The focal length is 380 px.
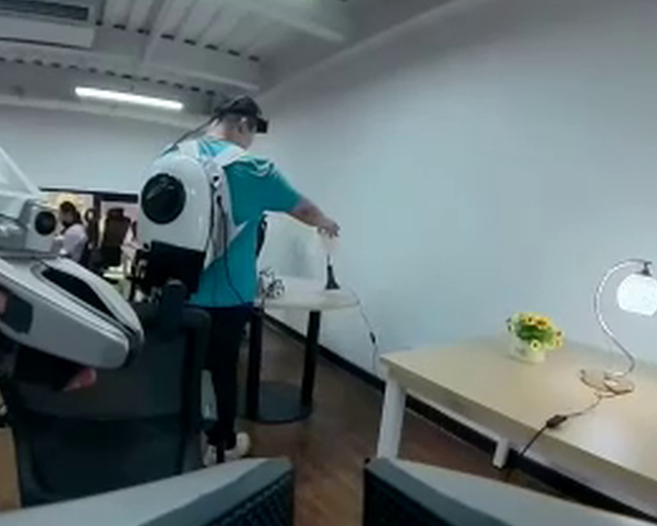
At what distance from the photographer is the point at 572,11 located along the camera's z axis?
1422mm

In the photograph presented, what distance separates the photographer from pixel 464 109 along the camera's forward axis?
1975 millimetres

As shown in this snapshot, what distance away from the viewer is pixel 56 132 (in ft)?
12.857

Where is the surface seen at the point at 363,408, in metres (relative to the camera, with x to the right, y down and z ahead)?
(0.210, 0.882, 2.181)

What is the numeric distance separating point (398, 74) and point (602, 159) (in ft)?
4.852

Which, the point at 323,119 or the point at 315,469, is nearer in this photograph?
the point at 315,469

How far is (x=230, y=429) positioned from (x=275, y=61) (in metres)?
3.434

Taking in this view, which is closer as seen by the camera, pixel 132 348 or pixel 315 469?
pixel 132 348

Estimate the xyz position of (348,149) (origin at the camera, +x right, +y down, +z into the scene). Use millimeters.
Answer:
(150, -864, 2822)

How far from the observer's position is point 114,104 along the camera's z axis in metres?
4.146

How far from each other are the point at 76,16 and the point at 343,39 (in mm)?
2007

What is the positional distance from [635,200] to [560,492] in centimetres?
134.5

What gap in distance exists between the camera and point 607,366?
3.680 ft

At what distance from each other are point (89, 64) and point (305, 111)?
2719 millimetres

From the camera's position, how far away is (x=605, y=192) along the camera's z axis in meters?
1.371

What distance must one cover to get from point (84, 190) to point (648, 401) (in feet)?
17.397

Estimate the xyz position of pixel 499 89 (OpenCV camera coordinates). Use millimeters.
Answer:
(888, -917, 1786)

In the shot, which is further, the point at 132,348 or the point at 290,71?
the point at 290,71

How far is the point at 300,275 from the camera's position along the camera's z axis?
333.4cm

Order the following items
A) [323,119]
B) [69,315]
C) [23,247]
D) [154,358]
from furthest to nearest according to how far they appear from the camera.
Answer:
1. [323,119]
2. [154,358]
3. [23,247]
4. [69,315]

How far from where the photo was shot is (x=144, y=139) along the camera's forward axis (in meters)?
4.511

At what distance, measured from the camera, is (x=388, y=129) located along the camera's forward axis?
97.49 inches

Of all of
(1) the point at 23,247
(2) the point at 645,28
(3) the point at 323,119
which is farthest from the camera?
(3) the point at 323,119
